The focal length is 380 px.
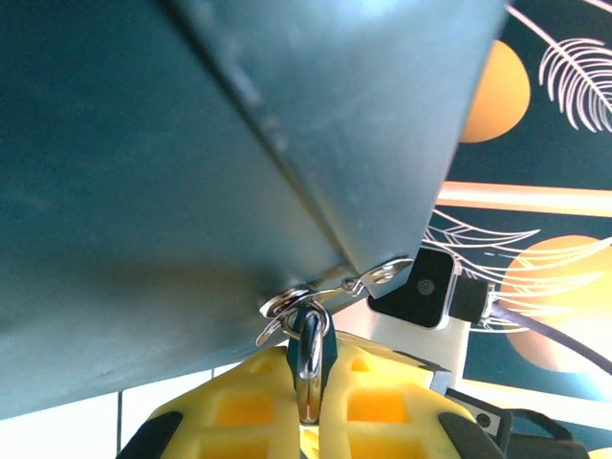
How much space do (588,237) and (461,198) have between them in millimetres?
206

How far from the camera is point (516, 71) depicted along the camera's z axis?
62.1 cm

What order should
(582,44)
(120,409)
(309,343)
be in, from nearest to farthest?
(309,343)
(120,409)
(582,44)

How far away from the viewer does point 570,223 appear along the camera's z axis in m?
0.614

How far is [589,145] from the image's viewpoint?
60.1cm

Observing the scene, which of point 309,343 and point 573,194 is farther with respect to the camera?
point 573,194

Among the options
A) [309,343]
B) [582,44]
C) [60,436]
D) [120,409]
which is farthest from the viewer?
[582,44]

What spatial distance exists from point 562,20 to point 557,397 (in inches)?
24.42

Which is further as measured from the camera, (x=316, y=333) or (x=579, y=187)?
(x=579, y=187)

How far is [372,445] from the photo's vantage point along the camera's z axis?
0.059m

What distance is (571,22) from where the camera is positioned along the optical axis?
59.7 centimetres

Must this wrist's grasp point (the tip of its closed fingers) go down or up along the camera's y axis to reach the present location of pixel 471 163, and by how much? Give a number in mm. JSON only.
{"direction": "up", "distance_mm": 152}

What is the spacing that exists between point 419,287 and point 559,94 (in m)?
0.593

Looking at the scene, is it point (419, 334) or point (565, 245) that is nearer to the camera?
point (419, 334)

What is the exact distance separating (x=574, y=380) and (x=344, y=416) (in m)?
0.749

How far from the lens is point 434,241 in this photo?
26.40 inches

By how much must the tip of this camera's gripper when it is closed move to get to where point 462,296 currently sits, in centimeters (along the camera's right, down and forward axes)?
(8.3, 0.1, 10.7)

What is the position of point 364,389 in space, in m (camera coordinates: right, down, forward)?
(0.012, 0.030, 0.072)

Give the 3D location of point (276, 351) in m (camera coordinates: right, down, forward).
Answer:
(-0.006, 0.028, 0.087)

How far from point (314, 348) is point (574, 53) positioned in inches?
29.28

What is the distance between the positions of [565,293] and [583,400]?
182mm

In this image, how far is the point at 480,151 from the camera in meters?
0.643

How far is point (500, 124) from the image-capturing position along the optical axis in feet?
2.075

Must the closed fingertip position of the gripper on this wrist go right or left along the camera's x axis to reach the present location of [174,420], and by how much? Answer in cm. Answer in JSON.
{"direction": "left", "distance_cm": 2.3}

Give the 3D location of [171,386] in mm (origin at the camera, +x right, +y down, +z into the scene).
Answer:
(-82, 96, 234)

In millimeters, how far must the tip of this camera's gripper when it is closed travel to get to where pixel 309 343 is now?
19

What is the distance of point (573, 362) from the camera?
625 mm
